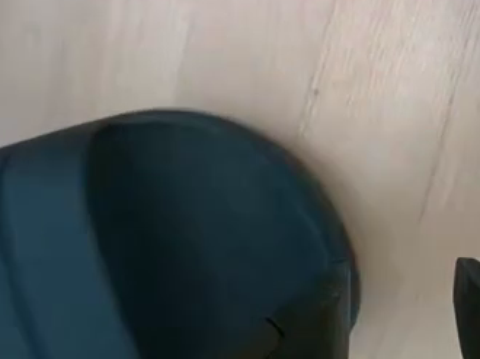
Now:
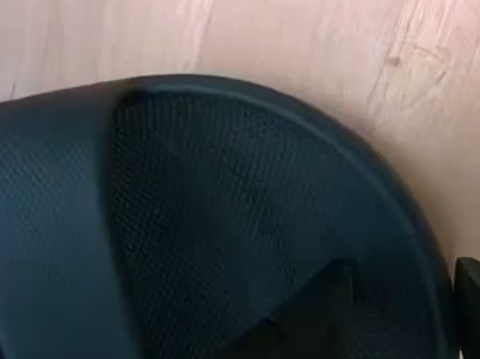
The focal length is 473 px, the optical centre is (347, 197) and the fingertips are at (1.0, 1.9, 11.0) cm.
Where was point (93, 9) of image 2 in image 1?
[93, 64]
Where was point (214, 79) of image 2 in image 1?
[175, 113]
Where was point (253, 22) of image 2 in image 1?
[214, 67]
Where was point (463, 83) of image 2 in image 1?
[363, 103]
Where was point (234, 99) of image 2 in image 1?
[191, 127]
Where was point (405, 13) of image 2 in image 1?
[321, 58]
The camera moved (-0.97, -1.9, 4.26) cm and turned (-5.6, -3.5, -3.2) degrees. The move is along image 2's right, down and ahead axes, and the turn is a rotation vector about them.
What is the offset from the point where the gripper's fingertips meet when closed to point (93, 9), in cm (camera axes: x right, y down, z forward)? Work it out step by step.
Match in image 1: (93, 64)
Lens distortion: small
With the camera's turn undone = (93, 64) rotated by (5.6, 3.5, 3.2) degrees = (130, 4)
Shift in x = 130 - 93 = 37 px
Pixels from centre = 130 - 347 = -217 px
Depth = (focal length · move right - pixels from centre · move ahead) / shift = (473 · (-0.97) - (-217) · 4.26) / 37 = (-458.81 - (-924.42)) / 37 = 465.61 / 37 = 12.6 cm
Right of the camera = (x - centre x) · depth / focal length = (93 - 347) · 12.6 / 473 = -6.8 cm
Down from the camera = (y - centre y) · depth / focal length = (9 - 197) · 12.6 / 473 = -5.0 cm
Offset = (right, down, depth) - fingertips = (-6.8, -5.0, 12.6) - (1.0, 1.9, 11.0) = (-7.8, -6.9, 1.6) cm
Is that point where the fingertips would close? no
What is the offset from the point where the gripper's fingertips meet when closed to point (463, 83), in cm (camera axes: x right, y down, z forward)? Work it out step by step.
Match in image 1: (363, 103)
Lens distortion: small
With the camera's turn undone = (363, 103) rotated by (5.6, 3.5, 3.2) degrees = (399, 55)
Shift in x = 399 - 463 = -64 px
Pixels from centre = 399 - 347 = 52 px
Depth = (focal length · move right - pixels from centre · move ahead) / shift = (473 · (-0.97) - 52 · 4.26) / (-64) = (-458.81 - 221.52) / (-64) = -680.33 / (-64) = 10.6 cm
Right of the camera = (x - centre x) · depth / focal length = (463 - 347) · 10.6 / 473 = 2.6 cm
Down from the camera = (y - centre y) · depth / focal length = (83 - 197) · 10.6 / 473 = -2.6 cm
Offset = (right, down, depth) - fingertips = (2.6, -2.6, 10.6) - (1.0, 1.9, 11.0) = (1.6, -4.5, -0.4) cm
Is that point where the fingertips would close? no
